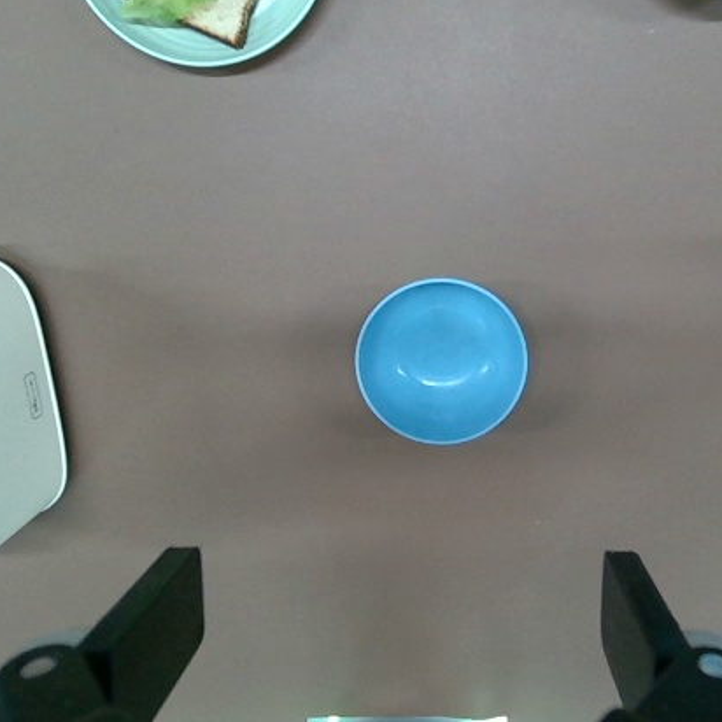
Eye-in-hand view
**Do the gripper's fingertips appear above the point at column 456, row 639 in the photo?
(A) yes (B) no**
A

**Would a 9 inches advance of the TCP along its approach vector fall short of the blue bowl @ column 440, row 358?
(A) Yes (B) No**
A

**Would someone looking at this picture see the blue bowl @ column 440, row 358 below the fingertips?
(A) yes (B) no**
B

